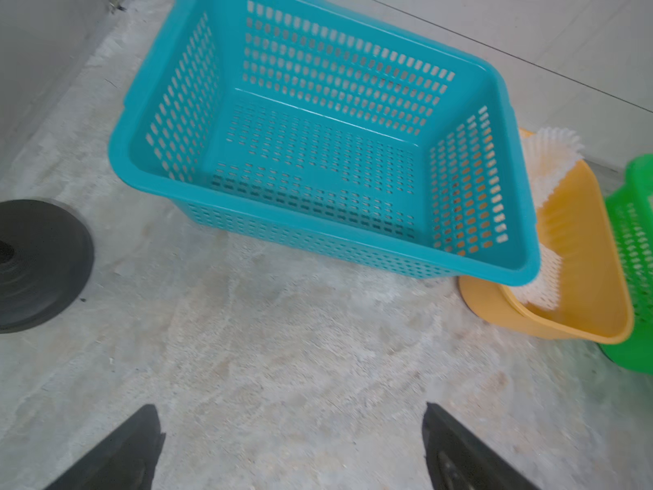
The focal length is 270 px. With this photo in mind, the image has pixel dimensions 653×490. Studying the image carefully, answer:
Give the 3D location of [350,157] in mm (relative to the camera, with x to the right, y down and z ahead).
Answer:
(28, -106, 367)

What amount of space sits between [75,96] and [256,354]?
33.3 centimetres

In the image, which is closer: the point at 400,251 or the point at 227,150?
the point at 400,251

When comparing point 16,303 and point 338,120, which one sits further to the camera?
point 338,120

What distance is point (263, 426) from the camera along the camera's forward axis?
0.223m

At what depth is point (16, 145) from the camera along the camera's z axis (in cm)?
24.5

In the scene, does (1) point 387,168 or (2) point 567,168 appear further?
(1) point 387,168

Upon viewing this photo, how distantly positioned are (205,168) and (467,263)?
0.268 metres

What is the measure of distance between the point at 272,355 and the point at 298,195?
0.546 feet

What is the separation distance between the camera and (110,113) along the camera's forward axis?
0.929 ft

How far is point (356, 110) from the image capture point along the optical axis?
37.7 cm

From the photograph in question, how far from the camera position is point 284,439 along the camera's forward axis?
0.224 meters

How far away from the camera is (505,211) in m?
0.276

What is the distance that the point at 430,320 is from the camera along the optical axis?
0.311 meters

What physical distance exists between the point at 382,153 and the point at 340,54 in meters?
0.122

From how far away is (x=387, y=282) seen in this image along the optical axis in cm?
31.3

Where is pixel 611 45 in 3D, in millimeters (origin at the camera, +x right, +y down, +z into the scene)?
(384, -254, 440)

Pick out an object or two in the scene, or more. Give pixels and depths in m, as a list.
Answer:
- marbled counter (294, 339): 0.258 m
- black stand (9, 267): 0.195 m
- blue basket (329, 232): 0.197 m
